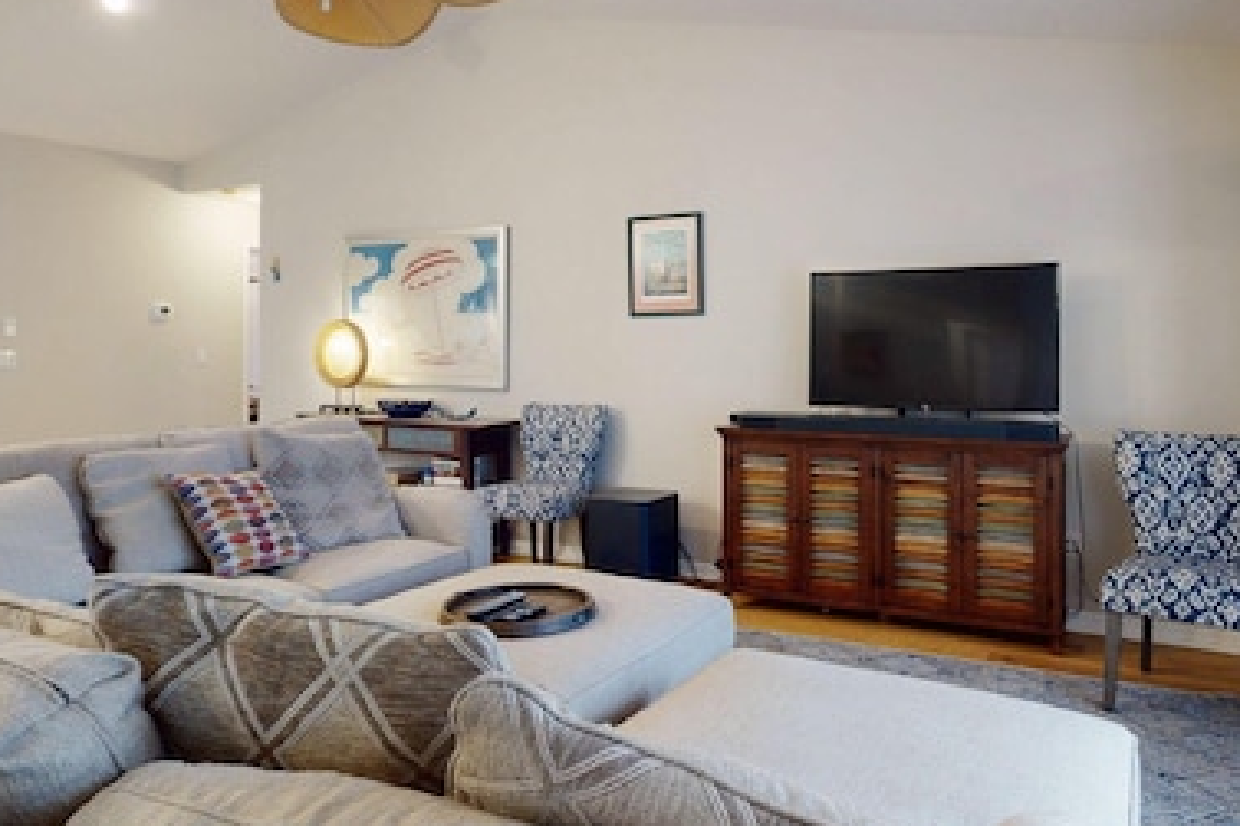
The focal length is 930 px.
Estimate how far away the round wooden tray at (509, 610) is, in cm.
229.1
